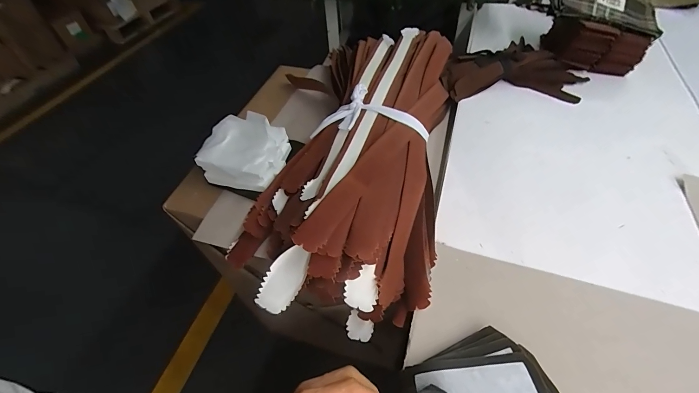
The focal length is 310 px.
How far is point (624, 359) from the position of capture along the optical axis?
1.127ft

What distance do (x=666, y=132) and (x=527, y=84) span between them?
0.242m

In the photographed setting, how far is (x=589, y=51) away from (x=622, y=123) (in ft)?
0.597

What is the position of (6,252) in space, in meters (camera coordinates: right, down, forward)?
(-1.328, 0.217, 1.217)

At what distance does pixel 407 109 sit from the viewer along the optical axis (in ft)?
1.743

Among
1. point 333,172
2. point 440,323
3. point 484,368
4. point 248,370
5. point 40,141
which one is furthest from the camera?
point 40,141

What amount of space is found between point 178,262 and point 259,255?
116.5 centimetres

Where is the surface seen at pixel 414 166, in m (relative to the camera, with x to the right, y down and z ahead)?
(0.094, -0.044, 0.457)

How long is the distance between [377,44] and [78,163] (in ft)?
5.383

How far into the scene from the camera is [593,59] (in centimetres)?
65.4

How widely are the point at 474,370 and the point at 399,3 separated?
2.601ft

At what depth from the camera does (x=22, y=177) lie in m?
1.446

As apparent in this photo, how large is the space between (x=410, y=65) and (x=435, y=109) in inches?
4.60

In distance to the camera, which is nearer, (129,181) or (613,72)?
(613,72)

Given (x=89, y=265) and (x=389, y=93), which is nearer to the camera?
(x=389, y=93)

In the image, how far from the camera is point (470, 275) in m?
0.405

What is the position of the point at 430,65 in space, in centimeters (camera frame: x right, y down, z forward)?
(16.1, -26.0, 62.0)

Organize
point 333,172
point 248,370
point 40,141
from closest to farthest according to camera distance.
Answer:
point 333,172
point 248,370
point 40,141

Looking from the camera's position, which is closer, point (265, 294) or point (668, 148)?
point (265, 294)

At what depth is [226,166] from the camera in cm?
49.4

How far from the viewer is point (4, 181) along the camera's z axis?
1415mm

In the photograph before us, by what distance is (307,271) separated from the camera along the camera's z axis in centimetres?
37.0

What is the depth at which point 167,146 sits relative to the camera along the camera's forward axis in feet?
5.289
